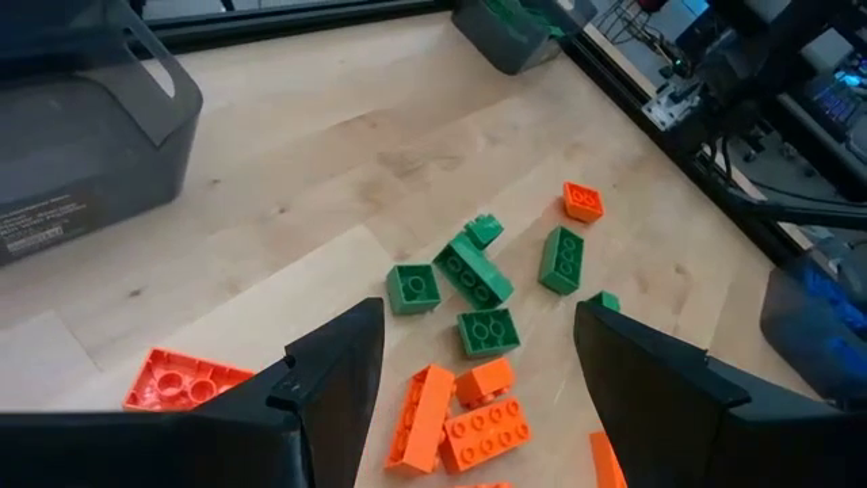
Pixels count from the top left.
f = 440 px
> I need the grey bin seen at (98, 126) at the green brick seen at (564, 244). Do I move it left or right in the picture?
A: right
B: left
A
> In the photo, does the orange brick seen at (489, 431) need to be moved right or left to come in line with the stationary gripper?
A: right
B: left
B
> depth check: moving the green brick seen at (564, 244) to the orange brick seen at (489, 431), does it go closer to the camera or farther from it?
A: farther
B: closer
B
